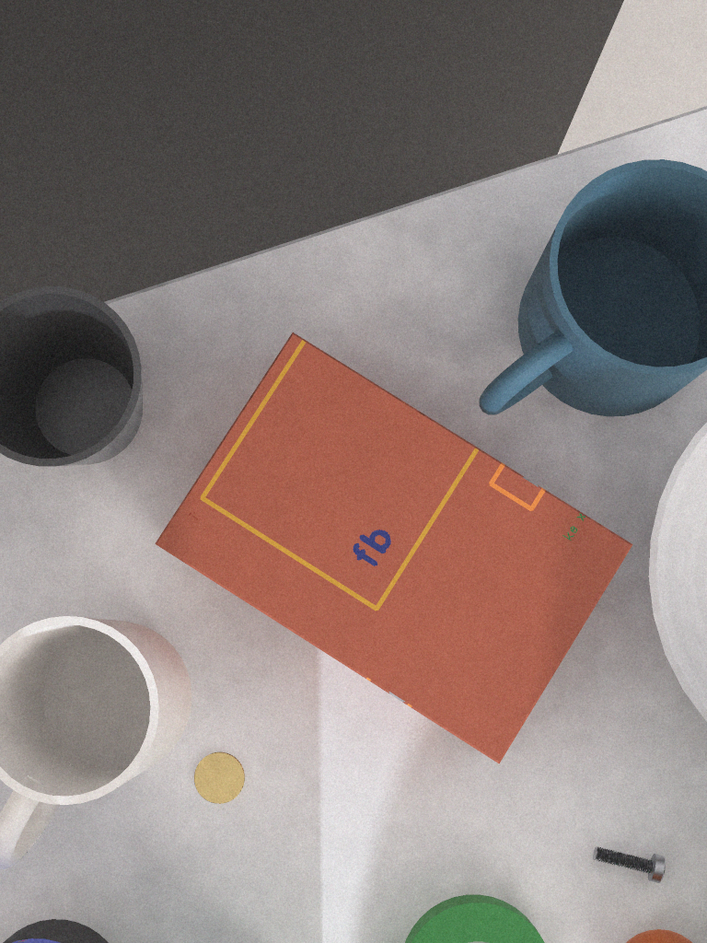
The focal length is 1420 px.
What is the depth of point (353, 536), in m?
0.56
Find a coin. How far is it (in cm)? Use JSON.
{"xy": [219, 777], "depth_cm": 60.4}
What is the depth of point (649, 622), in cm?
61.5
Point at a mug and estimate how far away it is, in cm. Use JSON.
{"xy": [81, 716], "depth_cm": 60.4}
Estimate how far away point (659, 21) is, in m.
1.60
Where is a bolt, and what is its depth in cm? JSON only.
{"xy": [633, 862], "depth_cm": 59.5}
